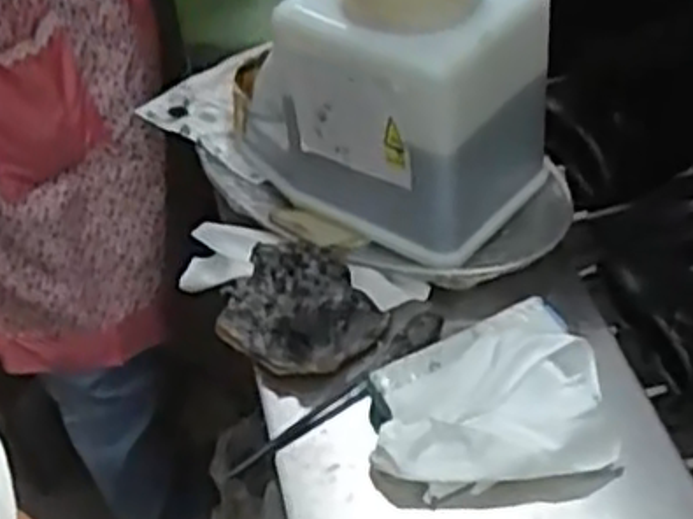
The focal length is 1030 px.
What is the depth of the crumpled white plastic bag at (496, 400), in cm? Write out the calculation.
Opposite edges: (370, 457), (601, 389)
Actual size ~ 15.2 cm
Size in the image = sqrt((601 - 370)**2 + (457 - 389)**2) = 241 px
Depth = focal length * actual size / size in the image = 1030 * 15.2 / 241 = 65.0 cm
